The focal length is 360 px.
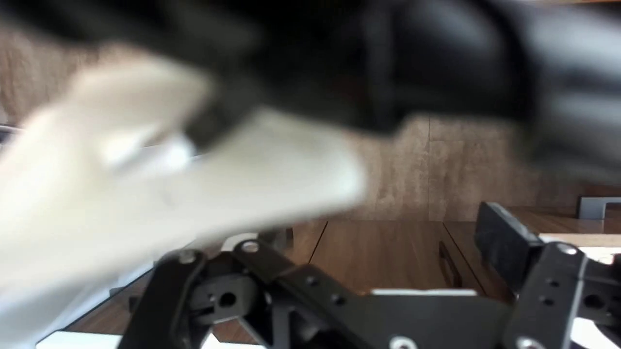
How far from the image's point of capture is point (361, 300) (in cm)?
8.6

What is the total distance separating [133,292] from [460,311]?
866 millimetres

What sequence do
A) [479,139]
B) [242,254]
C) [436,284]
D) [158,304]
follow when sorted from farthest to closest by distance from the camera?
1. [479,139]
2. [436,284]
3. [242,254]
4. [158,304]

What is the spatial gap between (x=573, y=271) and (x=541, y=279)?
1.8 centimetres

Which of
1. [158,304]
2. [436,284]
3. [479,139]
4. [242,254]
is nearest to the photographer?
[158,304]

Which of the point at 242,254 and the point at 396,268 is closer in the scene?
the point at 242,254

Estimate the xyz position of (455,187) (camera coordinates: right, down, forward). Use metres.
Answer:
(0.515, 0.042, 1.289)

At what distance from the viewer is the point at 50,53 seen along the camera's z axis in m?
1.437

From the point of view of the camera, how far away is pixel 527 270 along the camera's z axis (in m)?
0.121

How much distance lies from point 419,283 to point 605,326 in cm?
71.3

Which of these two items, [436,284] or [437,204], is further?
[437,204]

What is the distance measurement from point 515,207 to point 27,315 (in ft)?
4.530

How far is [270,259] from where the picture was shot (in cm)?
11.1

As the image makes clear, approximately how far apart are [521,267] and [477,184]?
1.259 meters

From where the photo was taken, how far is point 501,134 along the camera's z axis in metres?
1.230

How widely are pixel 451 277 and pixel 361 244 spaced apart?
300mm

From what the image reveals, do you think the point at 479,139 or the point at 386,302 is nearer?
the point at 386,302

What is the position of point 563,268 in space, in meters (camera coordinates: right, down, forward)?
(0.072, 0.027, 0.103)

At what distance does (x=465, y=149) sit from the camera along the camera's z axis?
1.257m

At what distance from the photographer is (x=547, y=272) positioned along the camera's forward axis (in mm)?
97

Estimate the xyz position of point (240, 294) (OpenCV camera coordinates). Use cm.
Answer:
(-2.4, 3.8, 11.5)

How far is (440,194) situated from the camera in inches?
51.23

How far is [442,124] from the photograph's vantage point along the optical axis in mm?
1255
